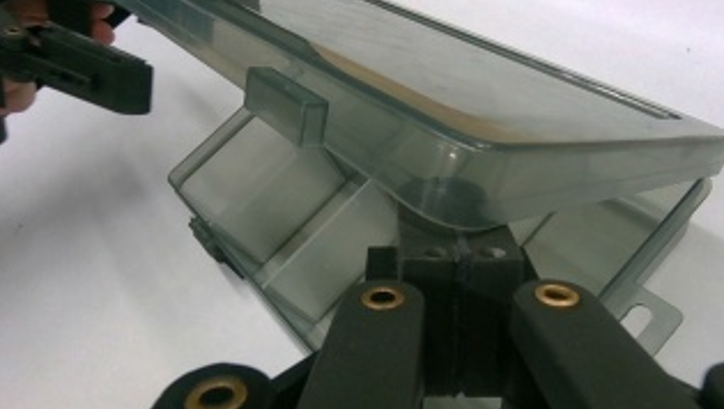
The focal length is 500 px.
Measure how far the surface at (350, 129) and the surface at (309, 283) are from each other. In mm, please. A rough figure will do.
Roughly 120 millimetres.
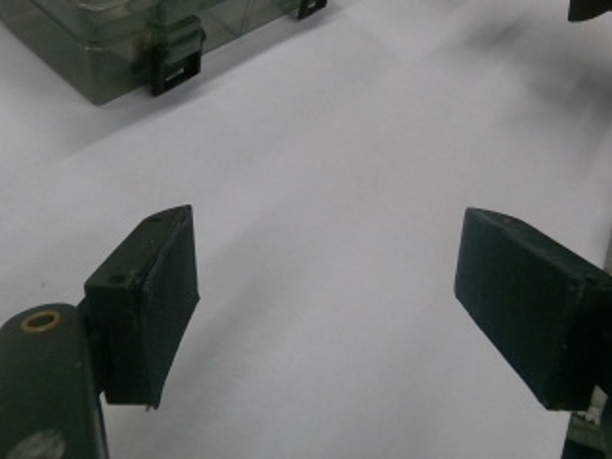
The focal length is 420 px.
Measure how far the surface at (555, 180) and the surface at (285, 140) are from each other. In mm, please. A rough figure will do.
Roughly 177 millimetres.
